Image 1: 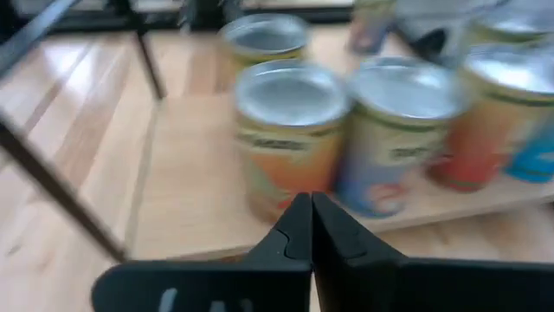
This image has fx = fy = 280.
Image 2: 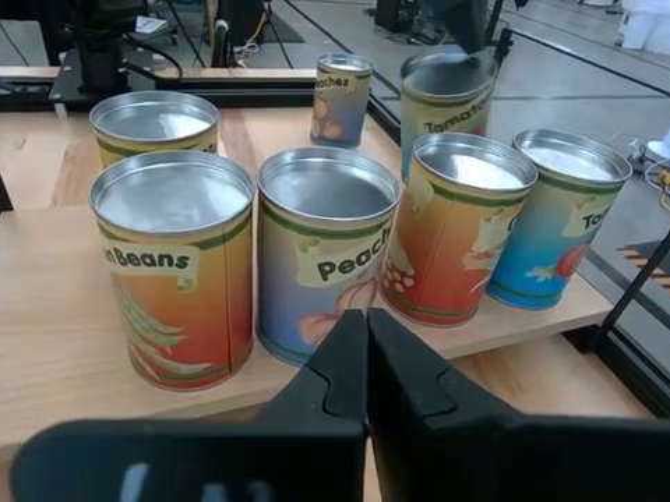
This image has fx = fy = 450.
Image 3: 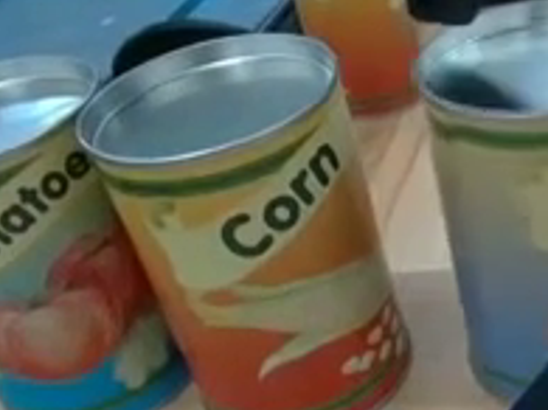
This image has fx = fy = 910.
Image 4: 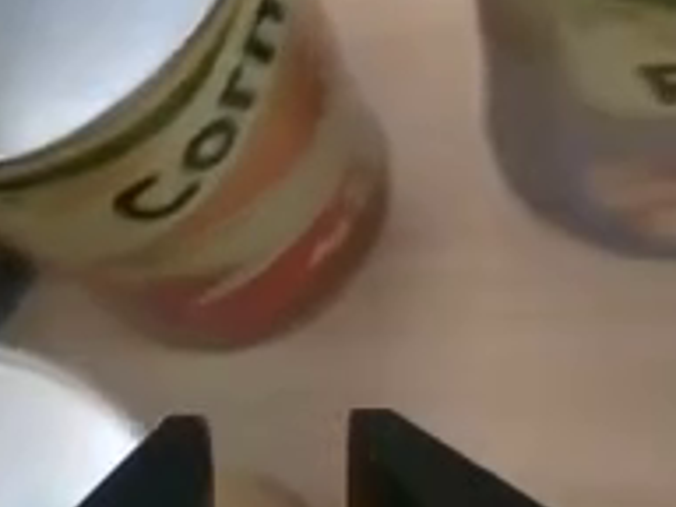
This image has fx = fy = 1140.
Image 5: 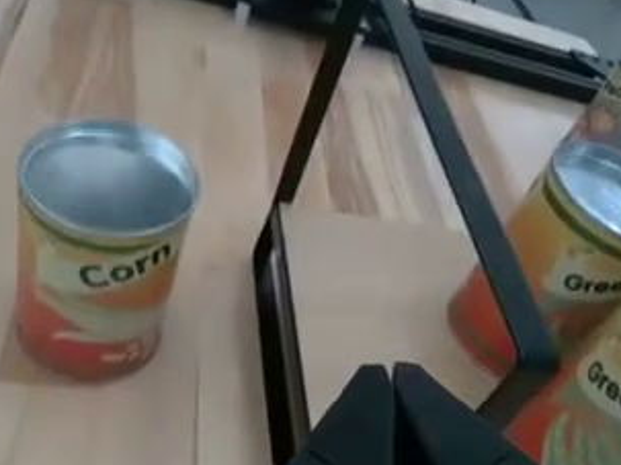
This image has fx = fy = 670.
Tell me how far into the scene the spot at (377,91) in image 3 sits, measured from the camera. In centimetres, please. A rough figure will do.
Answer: 52 cm, roughly.
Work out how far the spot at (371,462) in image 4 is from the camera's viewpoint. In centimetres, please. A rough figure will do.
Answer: It's 10 cm away.
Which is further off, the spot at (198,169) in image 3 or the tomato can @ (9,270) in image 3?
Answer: The tomato can @ (9,270) in image 3 is farther.
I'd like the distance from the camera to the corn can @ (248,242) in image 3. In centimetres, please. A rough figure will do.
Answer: Close to 23 cm.
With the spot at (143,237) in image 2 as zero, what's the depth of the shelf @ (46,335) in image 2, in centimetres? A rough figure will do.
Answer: The shelf @ (46,335) in image 2 sits 7 cm further back.
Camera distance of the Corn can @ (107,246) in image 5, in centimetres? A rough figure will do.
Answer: Its depth is about 24 cm.
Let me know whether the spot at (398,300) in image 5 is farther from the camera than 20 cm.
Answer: yes
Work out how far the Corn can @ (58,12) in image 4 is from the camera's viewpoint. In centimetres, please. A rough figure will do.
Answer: Roughly 13 cm from the viewpoint.
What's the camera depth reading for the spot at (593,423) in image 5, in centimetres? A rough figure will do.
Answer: The camera is 24 cm from the spot at (593,423) in image 5.
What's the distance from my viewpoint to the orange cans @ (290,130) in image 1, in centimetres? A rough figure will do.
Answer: The depth is 14 cm.
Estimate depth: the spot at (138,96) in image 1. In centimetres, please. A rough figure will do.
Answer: 40 cm or so.
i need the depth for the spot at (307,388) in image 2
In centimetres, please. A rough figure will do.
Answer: 7 cm, roughly.
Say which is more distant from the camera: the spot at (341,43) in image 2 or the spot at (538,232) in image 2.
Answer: The spot at (341,43) in image 2 is further.
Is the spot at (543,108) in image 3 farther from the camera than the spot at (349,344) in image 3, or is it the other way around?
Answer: The spot at (349,344) in image 3 is the more distant one.
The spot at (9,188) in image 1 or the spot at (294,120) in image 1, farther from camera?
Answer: Probably the spot at (9,188) in image 1.
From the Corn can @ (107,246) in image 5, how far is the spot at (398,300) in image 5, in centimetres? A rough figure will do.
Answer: Around 15 cm.
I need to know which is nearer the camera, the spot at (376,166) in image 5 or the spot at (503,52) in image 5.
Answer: The spot at (376,166) in image 5 is nearer.
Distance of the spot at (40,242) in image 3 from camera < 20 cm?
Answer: no
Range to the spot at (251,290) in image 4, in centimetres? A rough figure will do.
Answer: It's roughly 19 cm from the lens.
